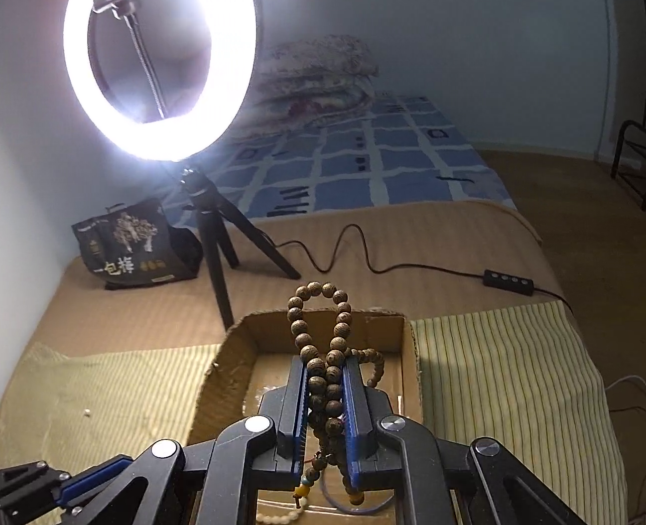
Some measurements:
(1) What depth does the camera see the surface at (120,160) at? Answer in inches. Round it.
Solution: Around 30 inches.
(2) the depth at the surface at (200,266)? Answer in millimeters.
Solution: Around 485 millimeters.
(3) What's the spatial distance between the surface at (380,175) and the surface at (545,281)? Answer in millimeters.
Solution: Best guess: 403 millimeters.
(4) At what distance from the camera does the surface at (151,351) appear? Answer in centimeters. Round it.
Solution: It's about 35 centimeters away.
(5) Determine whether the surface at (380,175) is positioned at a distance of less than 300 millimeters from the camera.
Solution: No.
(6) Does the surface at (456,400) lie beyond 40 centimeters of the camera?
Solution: No.
